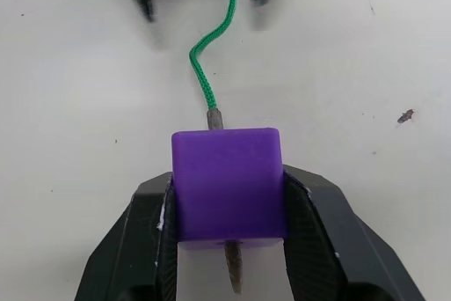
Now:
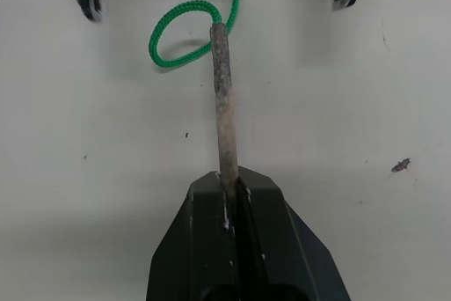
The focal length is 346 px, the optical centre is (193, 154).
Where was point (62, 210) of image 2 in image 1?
[99, 190]
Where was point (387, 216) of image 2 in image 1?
[400, 162]
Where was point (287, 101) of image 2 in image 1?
[292, 71]
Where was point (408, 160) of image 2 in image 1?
[411, 111]
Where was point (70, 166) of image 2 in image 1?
[102, 150]
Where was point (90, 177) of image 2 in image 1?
[122, 157]
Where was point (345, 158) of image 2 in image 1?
[353, 115]
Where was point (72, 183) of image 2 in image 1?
[105, 164]
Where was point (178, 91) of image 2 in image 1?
[192, 74]
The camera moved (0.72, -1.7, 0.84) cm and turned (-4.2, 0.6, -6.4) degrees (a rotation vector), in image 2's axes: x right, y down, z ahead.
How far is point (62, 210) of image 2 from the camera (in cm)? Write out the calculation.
Same point in image 1: (99, 190)
Lens distortion: small
With the camera's turn undone = (99, 190) rotated by (4.2, -0.6, 6.4) degrees = (93, 154)
Parallax in y = 154 - 210 = -56 px
Pixels from centre = 154 - 154 = 0 px
Depth = (focal length · move down - pixels from centre · move ahead) / parallax = (346 · (-1.7) - 0 · 0.84) / (-56) = (-588.2 - 0) / (-56) = -588.2 / (-56) = 10.5 cm
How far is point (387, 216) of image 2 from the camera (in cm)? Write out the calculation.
Same point in image 1: (400, 162)
Lens distortion: small
With the camera's turn undone = (400, 162) rotated by (4.2, -0.6, 6.4) degrees = (394, 159)
Parallax in y = 159 - 216 = -57 px
Pixels from centre = 159 - 154 = 5 px
Depth = (focal length · move down - pixels from centre · move ahead) / parallax = (346 · (-1.7) - 5 · 0.84) / (-57) = (-588.2 - 4.2) / (-57) = -592.4 / (-57) = 10.4 cm
